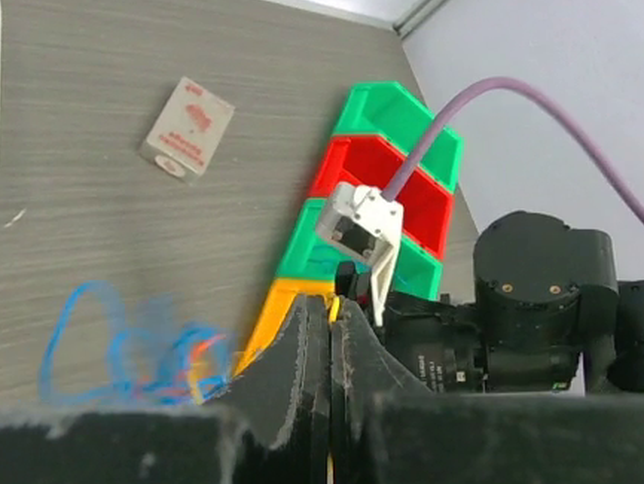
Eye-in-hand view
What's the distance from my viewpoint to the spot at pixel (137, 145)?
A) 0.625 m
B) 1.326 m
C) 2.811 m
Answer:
A)
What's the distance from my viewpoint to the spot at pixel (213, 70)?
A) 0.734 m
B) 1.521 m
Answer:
A)
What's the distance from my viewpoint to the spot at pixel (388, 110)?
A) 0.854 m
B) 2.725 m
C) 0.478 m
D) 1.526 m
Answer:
A)
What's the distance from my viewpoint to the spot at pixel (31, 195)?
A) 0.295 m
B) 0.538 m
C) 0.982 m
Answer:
B)
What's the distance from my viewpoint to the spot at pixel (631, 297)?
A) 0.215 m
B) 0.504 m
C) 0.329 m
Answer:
C)
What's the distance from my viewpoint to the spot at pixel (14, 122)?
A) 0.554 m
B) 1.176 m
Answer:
A)
